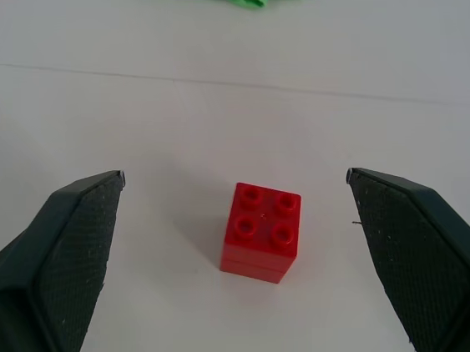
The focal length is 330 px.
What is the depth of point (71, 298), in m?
0.066
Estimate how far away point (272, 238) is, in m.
0.148
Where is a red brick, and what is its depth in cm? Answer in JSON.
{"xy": [261, 233], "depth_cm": 15.3}
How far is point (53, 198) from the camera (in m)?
0.074
